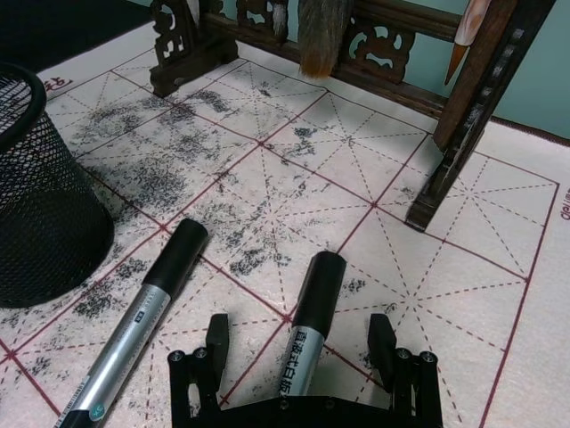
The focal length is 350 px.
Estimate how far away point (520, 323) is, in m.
0.185
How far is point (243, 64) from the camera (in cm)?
35.7
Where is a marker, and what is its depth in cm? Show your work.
Location: (165, 280)
Opposite edges: (120, 321), (148, 338)
Span in the image = sqrt((148 - 120)^2 + (338 - 321)^2) = 33 px
Actual span ≈ 1.6 cm
Distance = focal length * actual span / span in the image = 350 * 1.6 / 33 = 17.0 cm
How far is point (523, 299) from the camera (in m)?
0.193
